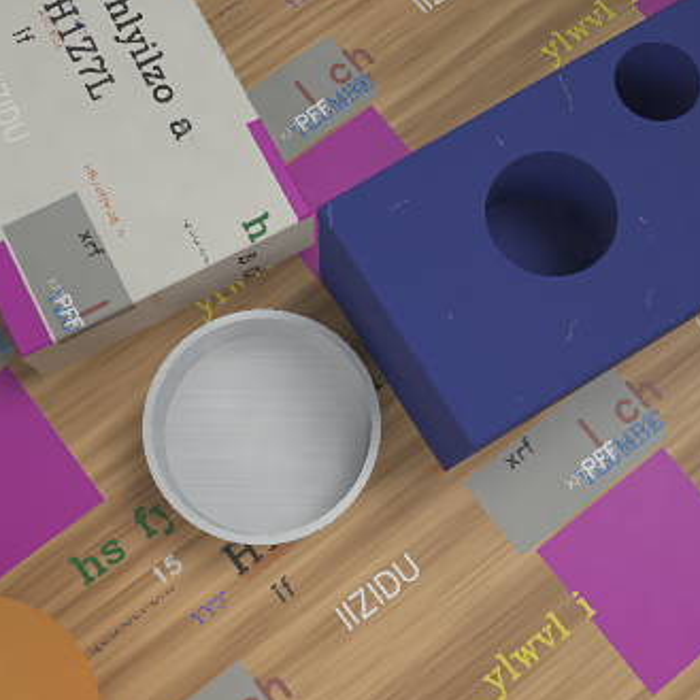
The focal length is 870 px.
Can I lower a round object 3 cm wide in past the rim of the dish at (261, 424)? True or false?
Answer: True.
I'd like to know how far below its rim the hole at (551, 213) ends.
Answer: 3 cm.
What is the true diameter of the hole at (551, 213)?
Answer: 4 cm.
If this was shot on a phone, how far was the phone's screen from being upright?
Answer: 76°.
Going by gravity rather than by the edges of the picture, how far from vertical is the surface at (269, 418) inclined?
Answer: 90°.
